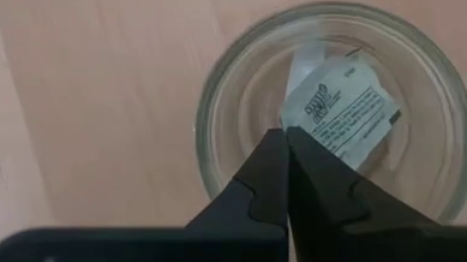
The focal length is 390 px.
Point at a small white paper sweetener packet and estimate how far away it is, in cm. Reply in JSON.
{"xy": [341, 106], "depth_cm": 11.2}
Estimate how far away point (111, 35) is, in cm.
15.6
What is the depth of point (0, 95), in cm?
16.4
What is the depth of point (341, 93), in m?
0.112
